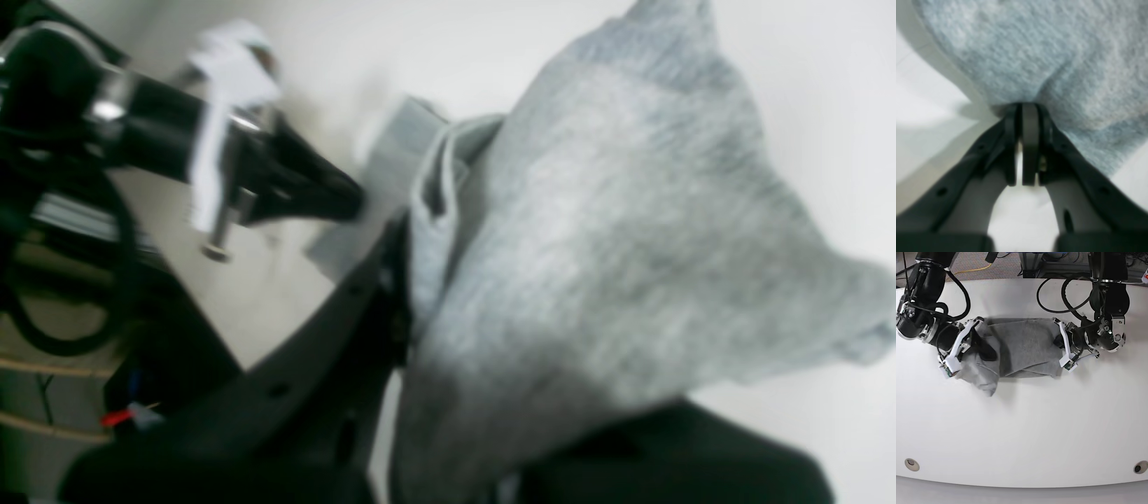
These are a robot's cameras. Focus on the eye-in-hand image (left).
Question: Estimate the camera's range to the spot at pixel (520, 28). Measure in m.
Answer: 0.323 m

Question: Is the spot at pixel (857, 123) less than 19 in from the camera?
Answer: yes

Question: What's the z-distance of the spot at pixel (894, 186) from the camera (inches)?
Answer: 7.8 in

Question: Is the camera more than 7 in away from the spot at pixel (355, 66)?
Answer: yes

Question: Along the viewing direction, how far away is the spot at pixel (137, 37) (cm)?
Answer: 60.4 cm

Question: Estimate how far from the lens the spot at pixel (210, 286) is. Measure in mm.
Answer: 357 mm

